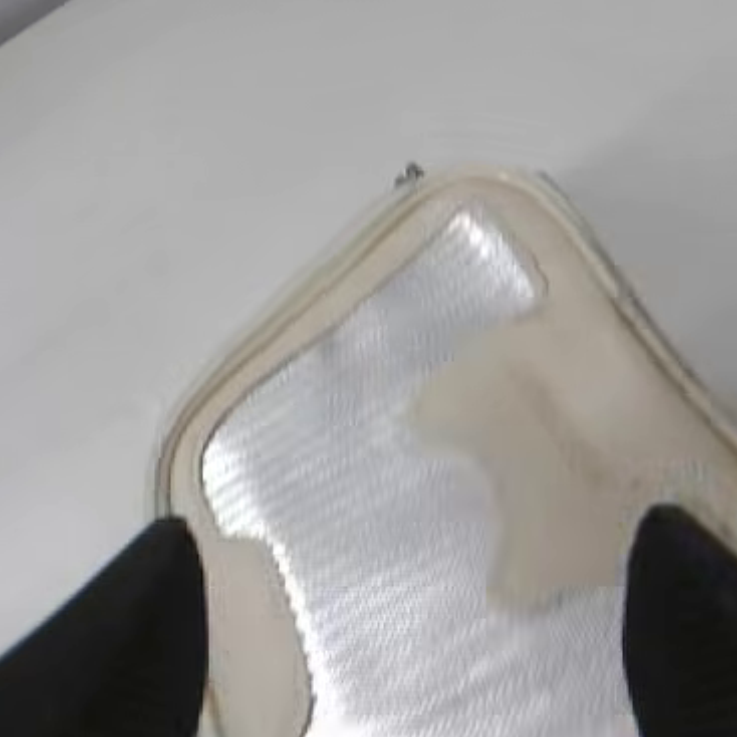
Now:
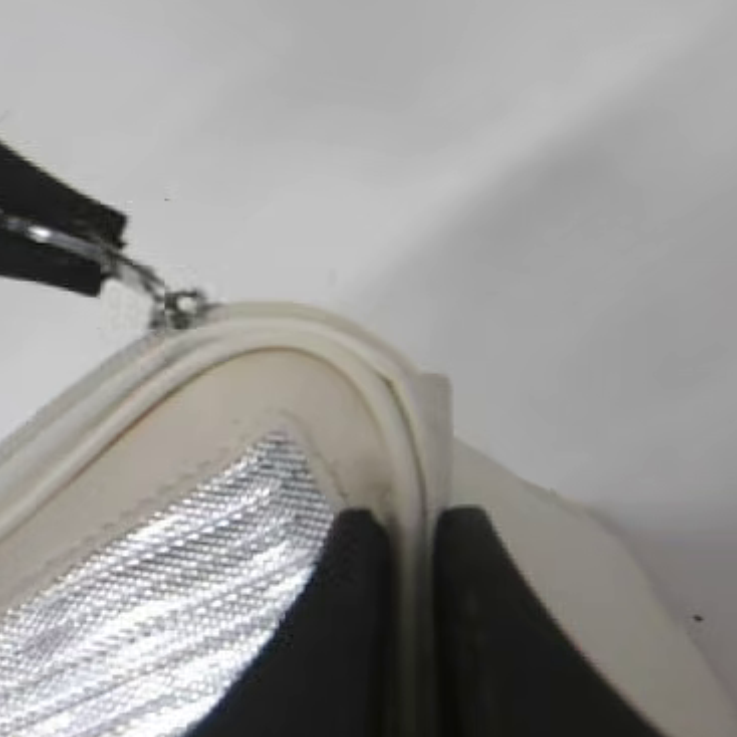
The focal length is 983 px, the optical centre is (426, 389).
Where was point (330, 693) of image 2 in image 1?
on the gripper
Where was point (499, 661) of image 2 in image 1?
on the gripper
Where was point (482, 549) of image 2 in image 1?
on the gripper
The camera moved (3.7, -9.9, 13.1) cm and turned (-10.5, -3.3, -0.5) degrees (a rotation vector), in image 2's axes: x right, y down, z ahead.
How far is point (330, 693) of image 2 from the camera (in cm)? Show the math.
In image 1: it moves with the camera, so can't triangulate
Depth ≈ 8.0 cm
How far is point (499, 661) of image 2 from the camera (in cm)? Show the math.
In image 1: it moves with the camera, so can't triangulate
Depth ≈ 8.5 cm
